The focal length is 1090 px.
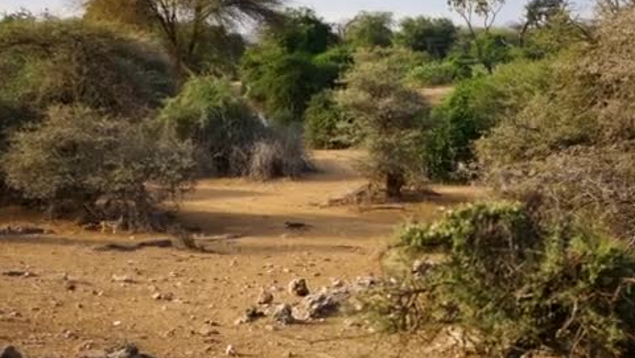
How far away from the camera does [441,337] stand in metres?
7.64

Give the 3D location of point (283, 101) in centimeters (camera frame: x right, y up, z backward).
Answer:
(-87, 198, -2778)

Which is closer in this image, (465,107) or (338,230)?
(338,230)

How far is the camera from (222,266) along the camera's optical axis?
11037 millimetres

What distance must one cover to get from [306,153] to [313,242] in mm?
7994

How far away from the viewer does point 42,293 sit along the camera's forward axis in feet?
30.4

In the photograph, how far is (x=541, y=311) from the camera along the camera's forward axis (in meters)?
5.86

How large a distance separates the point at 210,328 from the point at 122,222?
5.19m

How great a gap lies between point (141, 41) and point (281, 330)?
39.8 feet

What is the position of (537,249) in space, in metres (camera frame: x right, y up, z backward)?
(1.20, -0.38, -5.96)

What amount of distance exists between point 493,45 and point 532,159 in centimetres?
3292

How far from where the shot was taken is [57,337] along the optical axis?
7895 mm

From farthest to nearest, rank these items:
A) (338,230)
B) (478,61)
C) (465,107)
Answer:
(478,61)
(465,107)
(338,230)

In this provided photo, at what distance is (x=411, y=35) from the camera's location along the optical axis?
174 feet

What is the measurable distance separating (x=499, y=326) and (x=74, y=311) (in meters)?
4.14

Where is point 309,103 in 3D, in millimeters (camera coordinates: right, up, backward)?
(-192, 1827, -26479)

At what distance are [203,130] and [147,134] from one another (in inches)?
221

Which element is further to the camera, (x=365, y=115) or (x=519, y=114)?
(x=365, y=115)

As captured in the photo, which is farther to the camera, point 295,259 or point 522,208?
point 295,259

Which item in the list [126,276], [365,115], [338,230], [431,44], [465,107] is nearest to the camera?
[126,276]

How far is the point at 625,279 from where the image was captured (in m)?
5.76

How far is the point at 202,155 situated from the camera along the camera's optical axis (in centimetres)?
1939

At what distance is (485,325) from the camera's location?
5868 millimetres
